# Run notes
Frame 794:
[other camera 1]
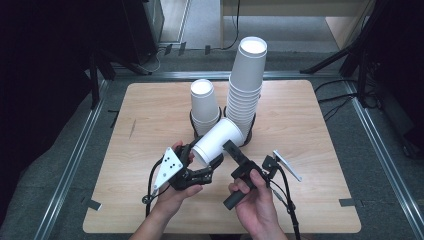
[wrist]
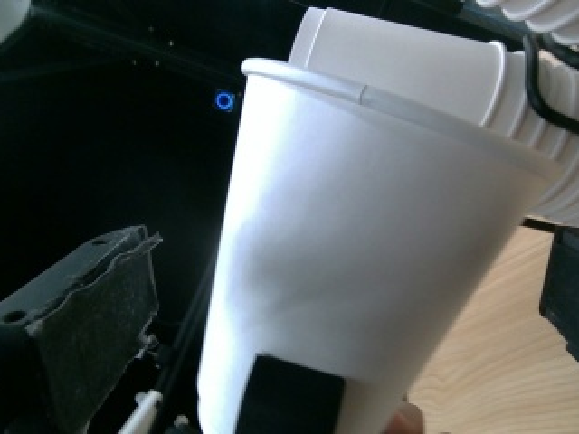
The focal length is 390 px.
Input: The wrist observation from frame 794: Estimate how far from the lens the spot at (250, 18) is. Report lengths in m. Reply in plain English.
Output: The camera is separated from the spot at (250, 18) by 1.396 metres.
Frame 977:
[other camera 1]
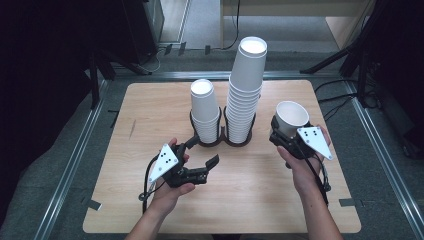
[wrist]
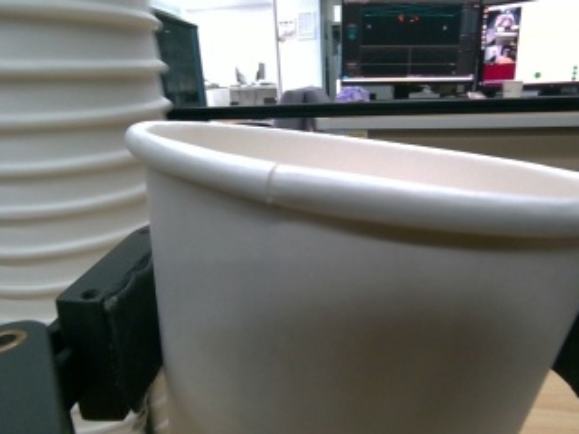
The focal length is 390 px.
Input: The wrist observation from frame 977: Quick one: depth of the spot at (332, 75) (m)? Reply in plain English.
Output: The distance from the camera to the spot at (332, 75) is 4.362 metres.
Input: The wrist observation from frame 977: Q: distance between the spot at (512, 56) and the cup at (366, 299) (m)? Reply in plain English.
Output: The spot at (512, 56) and the cup at (366, 299) are 1.997 metres apart.
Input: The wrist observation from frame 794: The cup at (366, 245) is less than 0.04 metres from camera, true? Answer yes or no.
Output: No.
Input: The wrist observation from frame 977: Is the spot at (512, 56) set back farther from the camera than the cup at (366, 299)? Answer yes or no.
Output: Yes.
